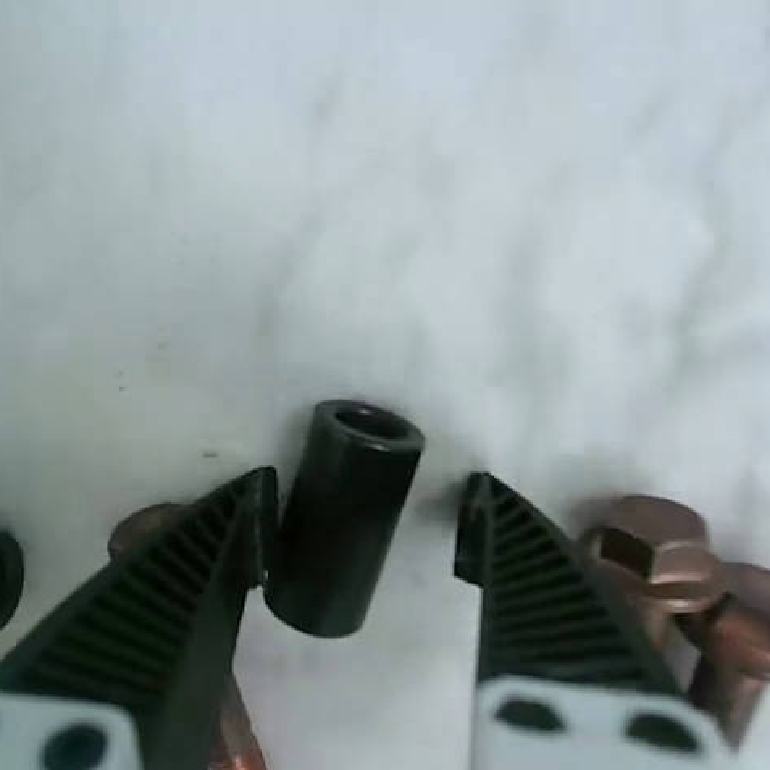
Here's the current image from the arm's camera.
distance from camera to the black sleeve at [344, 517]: 4.9in.
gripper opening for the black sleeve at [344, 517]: 0.8in.
